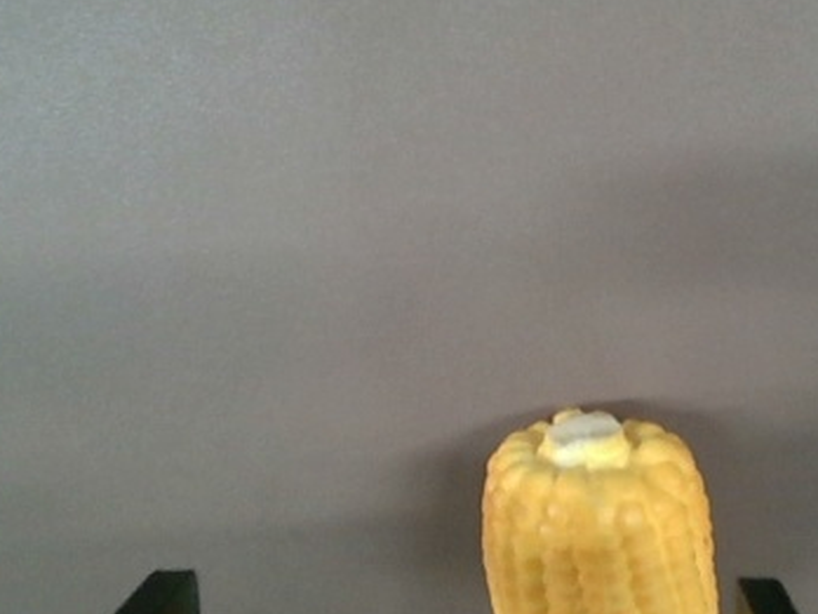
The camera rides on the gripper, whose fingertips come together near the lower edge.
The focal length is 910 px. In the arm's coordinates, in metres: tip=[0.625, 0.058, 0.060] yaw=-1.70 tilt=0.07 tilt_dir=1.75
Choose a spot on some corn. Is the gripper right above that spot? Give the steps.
Corn: pixel (593, 499)
Where the gripper would land: (491, 530)
Gap right in the picture: about 0.022 m
Gap up in the picture: about 0.008 m
Picture right, in the arm's axes = (cos(yaw), sin(yaw)) = (cos(-1.70), sin(-1.70)) = (-0.129, -0.992)
Picture up, in the arm's axes = (-sin(yaw), cos(yaw)) = (0.992, -0.129)
Move = gap right * picture right + gap up * picture up = 0.022 * (-0.129, -0.992) + 0.008 * (0.992, -0.129) = (0.005, -0.023) m
Target = tip + move = (0.625, 0.058) + (0.005, -0.023) = (0.630, 0.035) m
Length of the move = sqrt(0.005^2 + (-0.023)^2) = 0.024 m
Lined up (within 0.02 m)? 0.024 >= 0.02, so no
